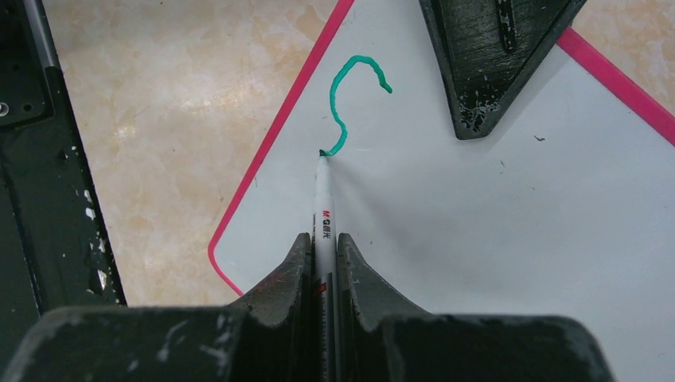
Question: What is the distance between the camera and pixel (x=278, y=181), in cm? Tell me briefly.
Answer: Pixel (x=278, y=181) lies at roughly 21.1 cm from the camera.

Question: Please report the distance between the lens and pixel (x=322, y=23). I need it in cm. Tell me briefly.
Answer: The distance from the camera to pixel (x=322, y=23) is 35.0 cm.

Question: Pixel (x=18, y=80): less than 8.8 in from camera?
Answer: No.

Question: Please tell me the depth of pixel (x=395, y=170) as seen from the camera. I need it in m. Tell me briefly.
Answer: In this image, the depth of pixel (x=395, y=170) is roughly 0.170 m.

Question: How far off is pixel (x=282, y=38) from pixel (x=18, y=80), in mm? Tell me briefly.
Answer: As the crow flies, pixel (x=18, y=80) to pixel (x=282, y=38) is 245 mm.

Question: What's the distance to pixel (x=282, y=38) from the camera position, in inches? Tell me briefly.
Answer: From the viewpoint of this photo, pixel (x=282, y=38) is 13.6 in away.

